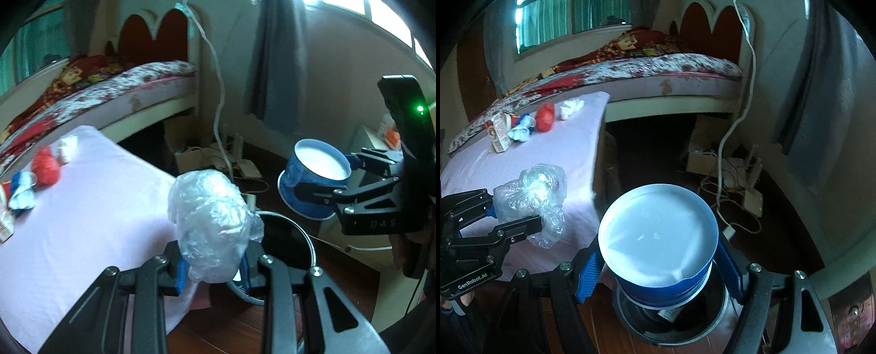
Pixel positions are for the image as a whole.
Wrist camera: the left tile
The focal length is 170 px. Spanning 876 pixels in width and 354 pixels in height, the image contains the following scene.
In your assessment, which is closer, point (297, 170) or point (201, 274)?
point (201, 274)

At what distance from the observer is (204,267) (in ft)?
0.268

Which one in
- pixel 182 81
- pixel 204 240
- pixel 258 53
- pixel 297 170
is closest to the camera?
pixel 204 240

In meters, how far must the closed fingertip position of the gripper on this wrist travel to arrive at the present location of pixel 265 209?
0.645

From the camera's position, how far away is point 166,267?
0.243 ft

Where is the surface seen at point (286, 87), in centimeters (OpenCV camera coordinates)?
(27.6, -37.3, 51.2)

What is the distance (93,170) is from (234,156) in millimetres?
784

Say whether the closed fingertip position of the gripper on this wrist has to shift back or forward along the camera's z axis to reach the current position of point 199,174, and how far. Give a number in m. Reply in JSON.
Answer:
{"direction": "back", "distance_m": 0.021}

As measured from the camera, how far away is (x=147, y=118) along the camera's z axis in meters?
0.724

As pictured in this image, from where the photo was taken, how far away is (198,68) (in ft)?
2.657

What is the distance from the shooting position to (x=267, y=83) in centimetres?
55.9

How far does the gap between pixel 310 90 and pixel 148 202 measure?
0.805m

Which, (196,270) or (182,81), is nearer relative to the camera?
(196,270)

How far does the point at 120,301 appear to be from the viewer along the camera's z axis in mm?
52

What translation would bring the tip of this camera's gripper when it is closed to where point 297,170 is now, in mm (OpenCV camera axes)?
(79, -50, 14)

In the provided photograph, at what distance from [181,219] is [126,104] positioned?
2.310 feet

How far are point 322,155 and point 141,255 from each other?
0.213 metres

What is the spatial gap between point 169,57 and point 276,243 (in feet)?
3.830

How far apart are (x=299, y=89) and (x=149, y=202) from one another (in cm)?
62.8

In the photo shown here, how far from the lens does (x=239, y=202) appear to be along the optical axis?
9.5 cm

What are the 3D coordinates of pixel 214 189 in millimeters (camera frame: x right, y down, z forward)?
(0, 2, 100)

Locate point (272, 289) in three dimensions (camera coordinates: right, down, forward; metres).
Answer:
(0.024, 0.042, 0.055)

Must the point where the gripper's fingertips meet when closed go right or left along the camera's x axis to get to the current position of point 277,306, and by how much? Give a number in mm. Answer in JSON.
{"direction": "right", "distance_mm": 24}

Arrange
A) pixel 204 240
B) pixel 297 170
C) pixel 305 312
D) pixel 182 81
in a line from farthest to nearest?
1. pixel 182 81
2. pixel 297 170
3. pixel 204 240
4. pixel 305 312

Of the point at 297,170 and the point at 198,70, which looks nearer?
the point at 297,170

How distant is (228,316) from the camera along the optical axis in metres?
0.413

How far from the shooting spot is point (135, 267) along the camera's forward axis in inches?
5.32
